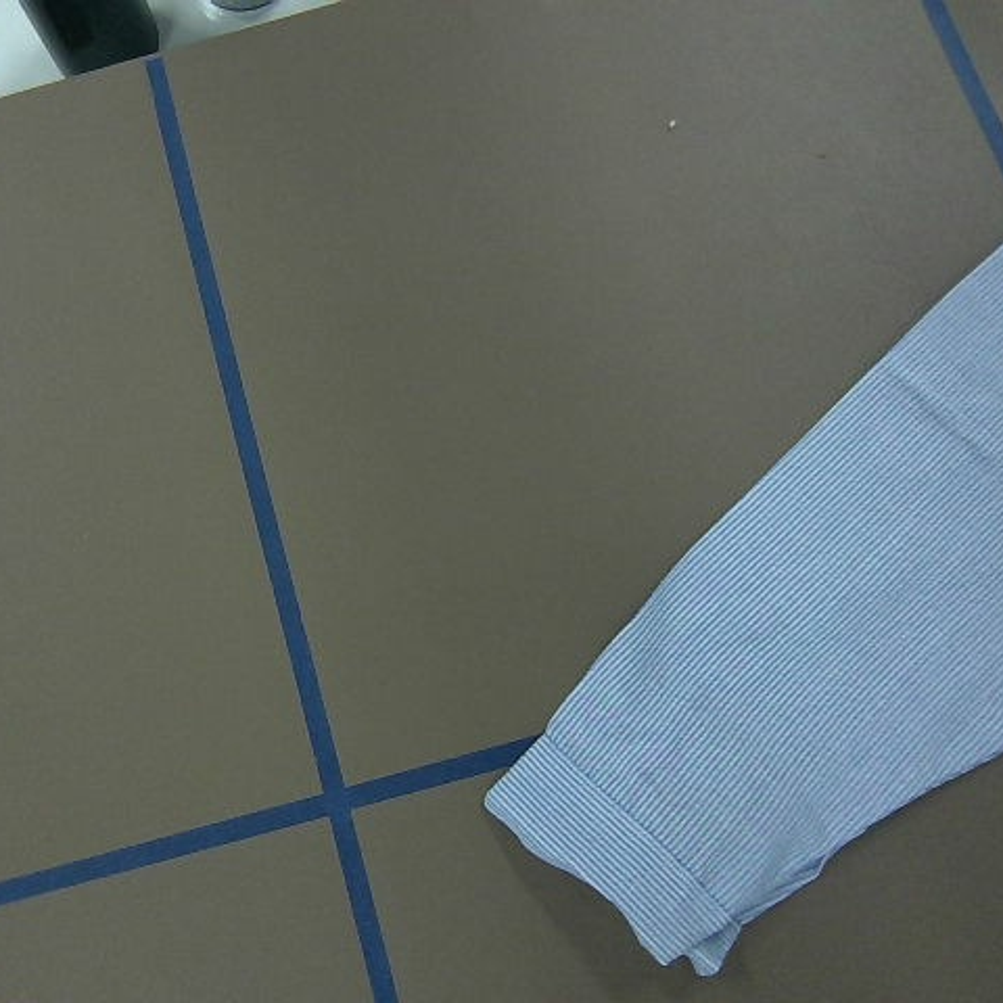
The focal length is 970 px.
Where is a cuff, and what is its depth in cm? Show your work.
Pixel: (563, 815)
Endpoints: (596, 887), (648, 832)
Size in pixels = √((648 − 596)² + (887 − 832)²) = 76 px
True size ≈ 3.2 cm
Depth = focal length × true size / size in pixels = 970 × 3.2 / 76 = 40.8 cm
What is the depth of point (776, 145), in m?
0.49
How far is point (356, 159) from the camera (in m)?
0.51
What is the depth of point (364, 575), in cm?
46.0
